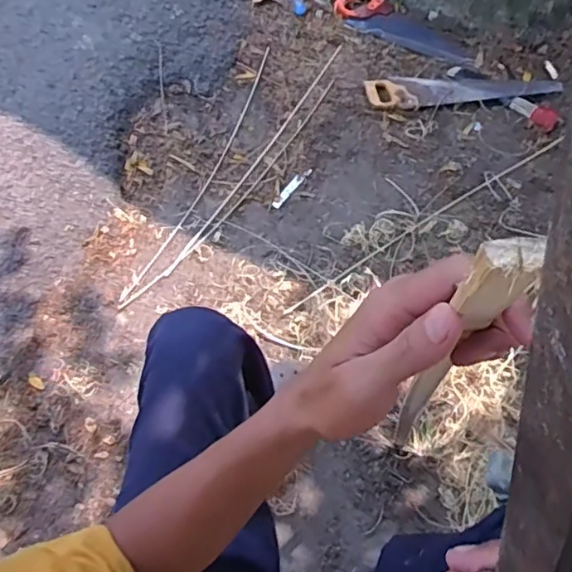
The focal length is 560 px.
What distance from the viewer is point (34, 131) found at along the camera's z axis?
1465 mm

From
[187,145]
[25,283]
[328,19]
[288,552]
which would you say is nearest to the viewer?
[288,552]

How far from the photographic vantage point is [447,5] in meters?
1.73

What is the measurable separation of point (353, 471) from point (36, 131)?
3.799 feet

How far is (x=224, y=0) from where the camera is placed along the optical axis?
173.4 cm

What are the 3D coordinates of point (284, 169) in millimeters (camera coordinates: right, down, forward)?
(-3, -309, 1484)

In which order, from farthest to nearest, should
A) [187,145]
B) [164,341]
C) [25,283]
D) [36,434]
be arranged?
[187,145] → [25,283] → [36,434] → [164,341]

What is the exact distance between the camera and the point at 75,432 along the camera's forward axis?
1.16 meters

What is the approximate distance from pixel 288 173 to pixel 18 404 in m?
0.84

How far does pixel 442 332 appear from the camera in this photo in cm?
24.5

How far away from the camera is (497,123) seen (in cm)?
151.9

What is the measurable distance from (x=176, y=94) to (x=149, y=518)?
1.38m

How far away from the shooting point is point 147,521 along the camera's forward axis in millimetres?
426

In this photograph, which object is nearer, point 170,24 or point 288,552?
point 288,552

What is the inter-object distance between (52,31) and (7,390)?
3.646ft

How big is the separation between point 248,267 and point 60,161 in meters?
0.57

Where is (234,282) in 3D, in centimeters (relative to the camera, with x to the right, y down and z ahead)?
(-12.1, -0.9, 131.2)

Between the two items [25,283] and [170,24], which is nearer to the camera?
[25,283]

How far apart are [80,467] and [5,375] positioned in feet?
0.90

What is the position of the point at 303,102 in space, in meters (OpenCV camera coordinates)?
(0.051, -0.524, 1.598)

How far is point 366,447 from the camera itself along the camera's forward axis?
108.5cm

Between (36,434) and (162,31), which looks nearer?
(36,434)

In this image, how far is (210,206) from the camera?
1.44 metres
